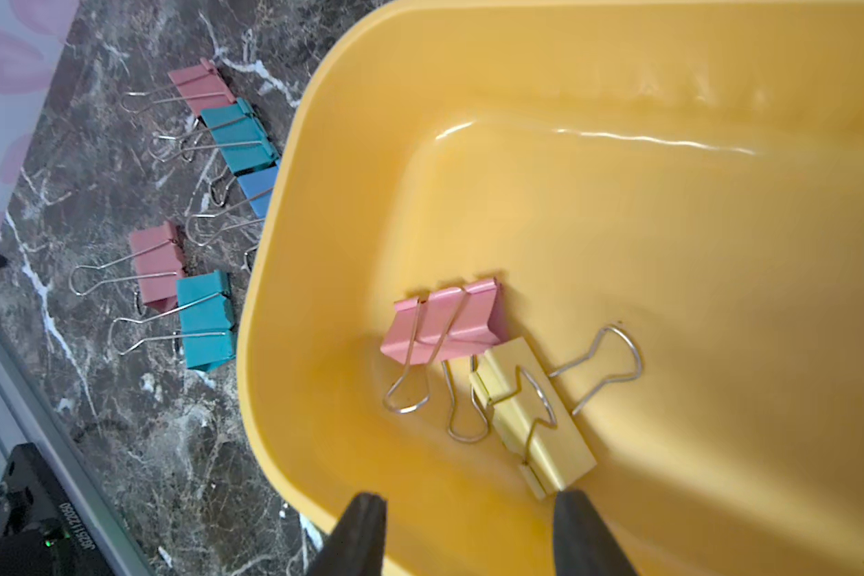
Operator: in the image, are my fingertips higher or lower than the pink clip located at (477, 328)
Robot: lower
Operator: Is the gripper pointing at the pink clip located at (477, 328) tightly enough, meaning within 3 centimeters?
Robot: yes
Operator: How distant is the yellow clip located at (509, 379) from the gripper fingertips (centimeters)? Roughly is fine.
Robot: 8
